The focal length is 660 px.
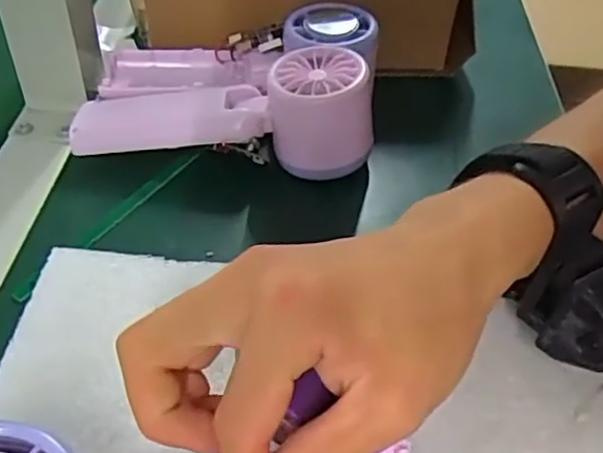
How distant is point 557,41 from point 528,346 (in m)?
0.650

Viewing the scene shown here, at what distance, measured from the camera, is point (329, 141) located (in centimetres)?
34.4

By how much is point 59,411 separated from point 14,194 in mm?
149

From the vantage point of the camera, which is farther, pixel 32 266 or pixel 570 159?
pixel 32 266

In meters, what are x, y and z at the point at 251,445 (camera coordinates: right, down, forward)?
(-0.014, 0.063, 0.190)

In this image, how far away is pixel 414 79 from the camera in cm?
44.9

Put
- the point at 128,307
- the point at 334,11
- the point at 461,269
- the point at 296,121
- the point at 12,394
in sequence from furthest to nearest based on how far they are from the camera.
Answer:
the point at 334,11
the point at 296,121
the point at 128,307
the point at 12,394
the point at 461,269

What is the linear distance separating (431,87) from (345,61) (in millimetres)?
122

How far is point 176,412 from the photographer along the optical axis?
19.8cm

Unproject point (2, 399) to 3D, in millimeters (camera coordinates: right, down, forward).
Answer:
(-117, 68, 255)

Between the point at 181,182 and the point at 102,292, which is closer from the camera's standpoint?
the point at 102,292

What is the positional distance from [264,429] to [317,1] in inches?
11.39

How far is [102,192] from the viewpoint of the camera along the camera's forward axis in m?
0.355

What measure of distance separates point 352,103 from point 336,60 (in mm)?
30

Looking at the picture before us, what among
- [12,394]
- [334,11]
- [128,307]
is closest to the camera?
[12,394]

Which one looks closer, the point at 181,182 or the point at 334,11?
the point at 181,182

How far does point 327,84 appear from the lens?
346mm

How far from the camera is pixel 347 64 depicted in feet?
1.138

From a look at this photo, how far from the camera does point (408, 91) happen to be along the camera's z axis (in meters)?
0.449

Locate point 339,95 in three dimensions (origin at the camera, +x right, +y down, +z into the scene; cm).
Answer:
(1.9, -6.6, 33.1)

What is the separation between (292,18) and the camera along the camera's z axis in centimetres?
38.9

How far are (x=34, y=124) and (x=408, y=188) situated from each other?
235 millimetres

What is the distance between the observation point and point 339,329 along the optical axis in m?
0.188
